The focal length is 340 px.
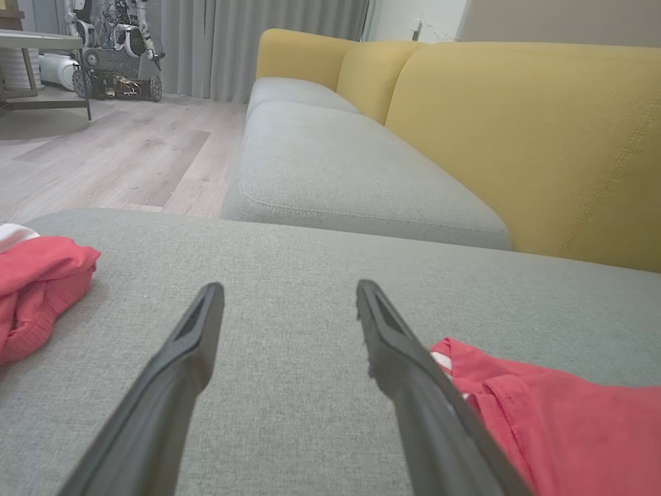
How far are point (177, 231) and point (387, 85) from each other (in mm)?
1479

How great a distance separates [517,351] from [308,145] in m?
0.672

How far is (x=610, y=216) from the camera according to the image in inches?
24.49

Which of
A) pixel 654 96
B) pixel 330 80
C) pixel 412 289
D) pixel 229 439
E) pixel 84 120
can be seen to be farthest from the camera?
pixel 330 80

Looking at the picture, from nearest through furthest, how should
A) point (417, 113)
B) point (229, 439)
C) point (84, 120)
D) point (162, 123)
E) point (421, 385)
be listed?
point (421, 385), point (229, 439), point (417, 113), point (84, 120), point (162, 123)

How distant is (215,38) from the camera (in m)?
3.122

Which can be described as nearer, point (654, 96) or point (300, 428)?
point (300, 428)

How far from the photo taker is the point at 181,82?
3.229 meters

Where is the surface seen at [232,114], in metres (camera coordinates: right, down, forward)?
(-0.847, -1.160, 2.873)

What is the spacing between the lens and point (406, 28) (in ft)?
7.426

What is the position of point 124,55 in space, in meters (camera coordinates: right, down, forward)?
(-1.705, -1.611, 2.628)

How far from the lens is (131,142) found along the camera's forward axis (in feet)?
5.645

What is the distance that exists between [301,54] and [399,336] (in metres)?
2.886

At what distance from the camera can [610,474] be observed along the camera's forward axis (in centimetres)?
17.0

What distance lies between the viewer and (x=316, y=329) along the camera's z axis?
0.260 m

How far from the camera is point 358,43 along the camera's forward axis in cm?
242.7

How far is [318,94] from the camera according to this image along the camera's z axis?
6.453 feet

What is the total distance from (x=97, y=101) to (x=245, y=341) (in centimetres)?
309.1

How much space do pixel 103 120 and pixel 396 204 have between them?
2224mm

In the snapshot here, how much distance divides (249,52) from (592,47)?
3.212 meters

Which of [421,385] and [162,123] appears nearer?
[421,385]

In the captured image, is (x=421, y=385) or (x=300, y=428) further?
(x=300, y=428)

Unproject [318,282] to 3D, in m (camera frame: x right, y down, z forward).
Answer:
(-0.012, 0.032, 0.316)
